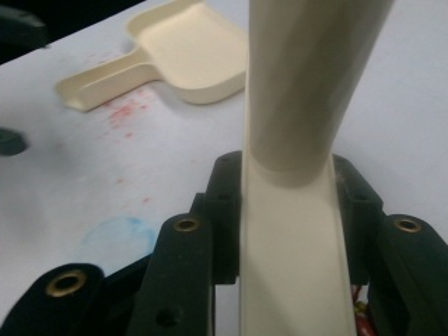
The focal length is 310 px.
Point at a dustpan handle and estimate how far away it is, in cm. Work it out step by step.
Pixel: (95, 86)
Edges: (63, 100), (149, 64)
Apparent size = √((149 - 63)² + (100 - 64)²) = 93 px
Physical size ≈ 8.2 cm
Depth = focal length · physical size / apparent size = 310 · 8.2 / 93 = 27.3 cm
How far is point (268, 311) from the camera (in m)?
0.070
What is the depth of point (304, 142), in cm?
8.3
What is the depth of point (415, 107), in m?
0.224
